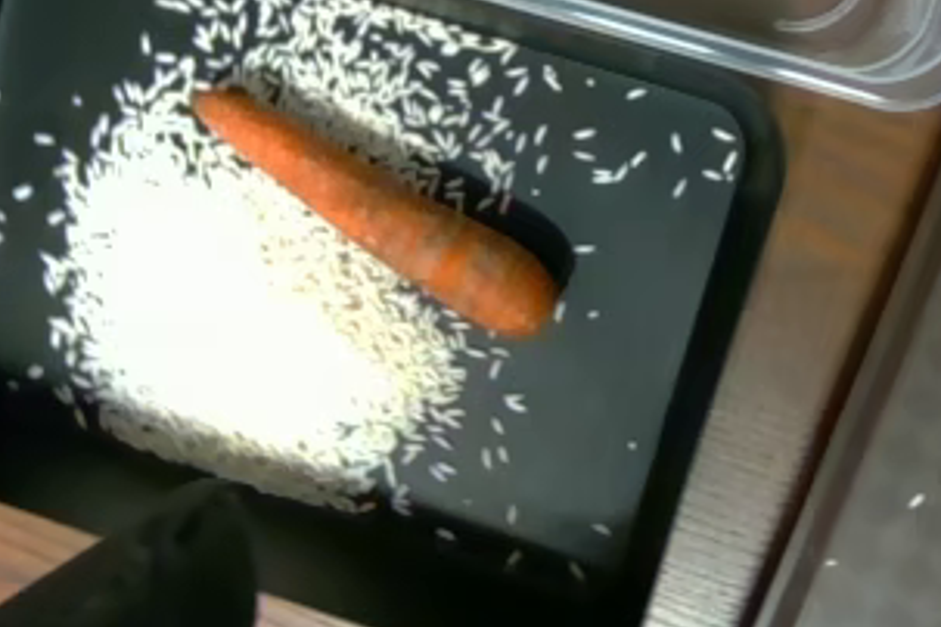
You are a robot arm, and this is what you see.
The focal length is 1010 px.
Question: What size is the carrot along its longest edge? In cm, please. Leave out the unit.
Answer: 12.6

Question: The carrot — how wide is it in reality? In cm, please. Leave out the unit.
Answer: 2.2

